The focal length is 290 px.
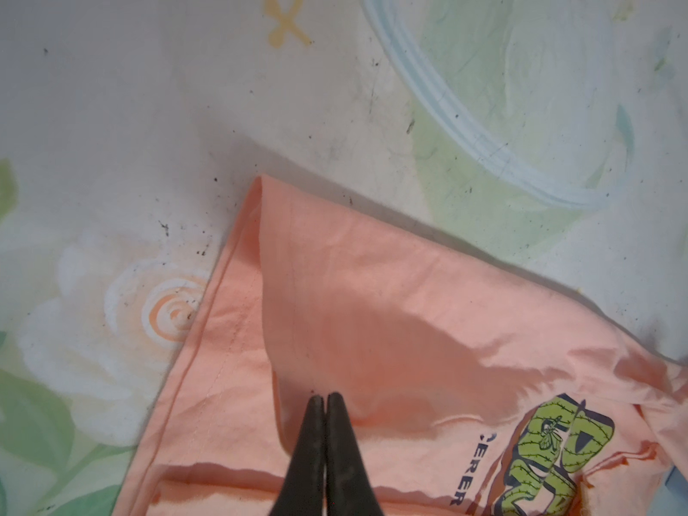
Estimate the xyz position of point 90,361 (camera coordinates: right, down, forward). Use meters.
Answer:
(-0.109, 0.042, 0.120)

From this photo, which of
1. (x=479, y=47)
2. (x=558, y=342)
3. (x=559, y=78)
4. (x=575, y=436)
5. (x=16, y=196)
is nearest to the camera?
(x=16, y=196)

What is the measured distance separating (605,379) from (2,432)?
0.43 metres

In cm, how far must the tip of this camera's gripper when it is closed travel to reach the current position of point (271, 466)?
10.1

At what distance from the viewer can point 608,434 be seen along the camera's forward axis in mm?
333

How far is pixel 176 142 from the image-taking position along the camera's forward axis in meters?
0.12

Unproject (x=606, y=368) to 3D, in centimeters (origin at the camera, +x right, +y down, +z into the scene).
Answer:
(24.1, 9.5, 28.7)

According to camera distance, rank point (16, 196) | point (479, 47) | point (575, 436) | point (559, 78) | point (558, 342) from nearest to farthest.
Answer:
point (16, 196)
point (479, 47)
point (559, 78)
point (558, 342)
point (575, 436)

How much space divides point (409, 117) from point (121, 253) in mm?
155

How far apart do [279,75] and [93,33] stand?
70 millimetres

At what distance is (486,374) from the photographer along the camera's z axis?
0.750 ft

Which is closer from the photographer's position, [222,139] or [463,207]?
[222,139]

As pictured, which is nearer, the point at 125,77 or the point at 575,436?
the point at 125,77

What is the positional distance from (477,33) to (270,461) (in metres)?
0.26

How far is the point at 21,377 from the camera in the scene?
0.363 feet

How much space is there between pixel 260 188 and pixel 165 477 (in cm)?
14.1

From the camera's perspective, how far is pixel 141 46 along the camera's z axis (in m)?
0.11

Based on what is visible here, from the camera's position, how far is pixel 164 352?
0.432 ft

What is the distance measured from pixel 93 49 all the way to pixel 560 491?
1.581 feet

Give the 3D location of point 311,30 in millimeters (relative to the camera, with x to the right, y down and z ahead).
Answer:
(-16, -99, 131)

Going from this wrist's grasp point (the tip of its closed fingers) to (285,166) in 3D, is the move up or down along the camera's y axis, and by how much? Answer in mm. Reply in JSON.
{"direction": "up", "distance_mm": 90}

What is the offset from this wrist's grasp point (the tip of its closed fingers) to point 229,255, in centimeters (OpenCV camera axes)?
(-4.8, -4.9, 3.9)

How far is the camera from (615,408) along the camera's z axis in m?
0.33

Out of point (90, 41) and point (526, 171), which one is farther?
point (526, 171)

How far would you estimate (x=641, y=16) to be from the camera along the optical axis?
0.23m

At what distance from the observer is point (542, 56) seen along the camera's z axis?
7.67 inches

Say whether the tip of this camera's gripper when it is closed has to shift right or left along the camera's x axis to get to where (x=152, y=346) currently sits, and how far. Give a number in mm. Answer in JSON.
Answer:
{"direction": "left", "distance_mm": 82}
